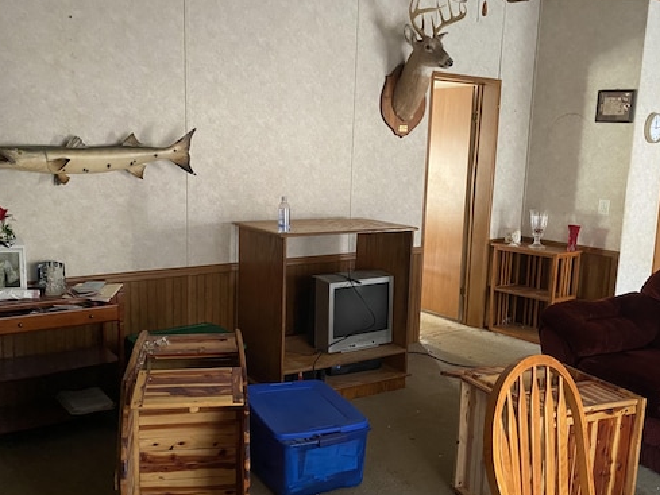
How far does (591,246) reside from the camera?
16.6 feet

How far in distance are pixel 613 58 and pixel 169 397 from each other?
4.12 metres

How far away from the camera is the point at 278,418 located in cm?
279

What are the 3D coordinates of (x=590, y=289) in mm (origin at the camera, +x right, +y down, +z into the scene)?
(2037, 327, 5079)

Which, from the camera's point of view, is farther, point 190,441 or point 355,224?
point 355,224

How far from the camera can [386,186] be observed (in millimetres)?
4569

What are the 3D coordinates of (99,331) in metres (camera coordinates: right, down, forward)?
(-1.24, 0.45, 3.52)

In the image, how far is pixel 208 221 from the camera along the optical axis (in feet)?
12.6

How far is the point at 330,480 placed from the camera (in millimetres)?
2800

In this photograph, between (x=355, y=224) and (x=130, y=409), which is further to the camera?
(x=355, y=224)

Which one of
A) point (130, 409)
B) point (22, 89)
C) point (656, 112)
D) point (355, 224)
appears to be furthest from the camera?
point (656, 112)

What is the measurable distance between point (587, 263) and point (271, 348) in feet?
9.14

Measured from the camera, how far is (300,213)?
4.17m

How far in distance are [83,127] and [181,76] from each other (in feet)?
2.00

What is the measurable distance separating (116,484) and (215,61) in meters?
2.33

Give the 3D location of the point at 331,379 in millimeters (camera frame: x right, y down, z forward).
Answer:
(8, 782, 3861)

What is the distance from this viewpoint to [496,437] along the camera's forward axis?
1.47 metres

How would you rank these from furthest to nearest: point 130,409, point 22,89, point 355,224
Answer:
point 355,224
point 22,89
point 130,409

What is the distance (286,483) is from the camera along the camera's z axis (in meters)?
2.70

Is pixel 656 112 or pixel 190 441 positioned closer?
pixel 190 441

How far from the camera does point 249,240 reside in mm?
3750

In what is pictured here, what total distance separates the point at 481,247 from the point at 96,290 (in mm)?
3175

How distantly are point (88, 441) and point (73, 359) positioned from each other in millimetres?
411
